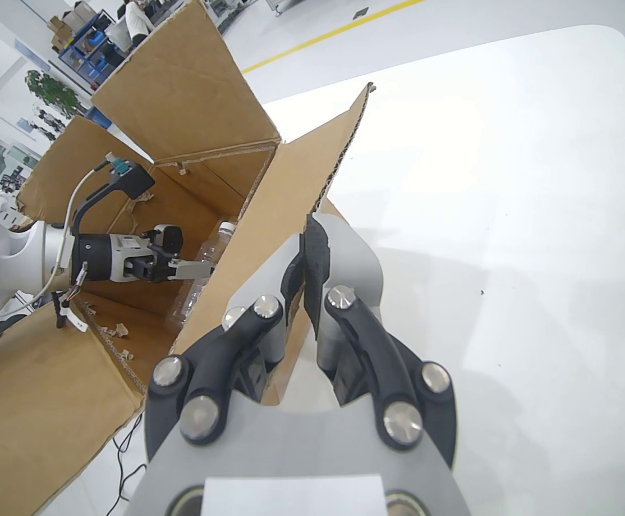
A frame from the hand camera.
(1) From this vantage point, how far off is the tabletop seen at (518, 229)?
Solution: Relative to the camera, the tabletop seen at (518, 229) sits at a depth of 10.1 in.
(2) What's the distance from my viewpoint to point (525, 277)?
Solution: The scene depth at point (525, 277) is 9.4 in.
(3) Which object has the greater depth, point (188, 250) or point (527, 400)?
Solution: Of point (188, 250) and point (527, 400), the one with the larger depth is point (188, 250).
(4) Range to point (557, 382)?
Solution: In camera coordinates, point (557, 382) has a depth of 7.9 in.
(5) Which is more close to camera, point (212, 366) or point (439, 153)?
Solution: In this photo, of point (212, 366) and point (439, 153), the one closer to the camera is point (212, 366).
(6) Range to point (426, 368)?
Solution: Point (426, 368) lies at roughly 2.8 in from the camera.
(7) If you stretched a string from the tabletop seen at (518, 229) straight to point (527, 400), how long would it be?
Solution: In the real scene, the tabletop seen at (518, 229) and point (527, 400) are separated by 5.9 in, point to point.
